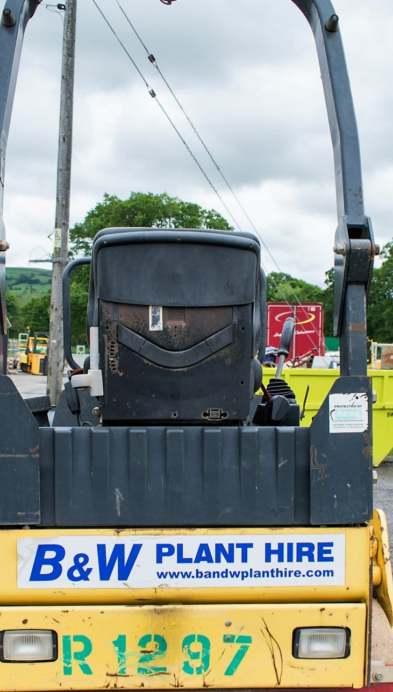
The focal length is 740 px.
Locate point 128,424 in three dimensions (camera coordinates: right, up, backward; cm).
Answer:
(-23, -27, -251)

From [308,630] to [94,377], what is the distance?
1.09 meters

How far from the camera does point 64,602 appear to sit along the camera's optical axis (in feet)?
7.26

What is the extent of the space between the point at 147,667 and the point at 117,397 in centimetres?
85

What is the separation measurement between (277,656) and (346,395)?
83 cm

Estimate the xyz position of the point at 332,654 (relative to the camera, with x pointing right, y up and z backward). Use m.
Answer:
(0.42, -0.96, -2.27)

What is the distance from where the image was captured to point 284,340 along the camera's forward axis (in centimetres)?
339

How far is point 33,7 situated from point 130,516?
1.98 m

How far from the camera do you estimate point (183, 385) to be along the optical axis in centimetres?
244

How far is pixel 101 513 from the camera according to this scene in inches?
88.5

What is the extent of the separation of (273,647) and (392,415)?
876 cm

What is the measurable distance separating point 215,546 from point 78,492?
454mm

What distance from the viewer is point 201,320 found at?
8.02 feet

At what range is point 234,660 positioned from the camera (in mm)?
2244

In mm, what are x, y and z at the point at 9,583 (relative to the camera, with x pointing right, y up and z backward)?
(-566, -716, -2184)

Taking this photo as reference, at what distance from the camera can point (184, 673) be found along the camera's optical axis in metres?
2.23

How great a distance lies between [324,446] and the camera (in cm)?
228

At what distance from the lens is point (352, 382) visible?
7.56ft
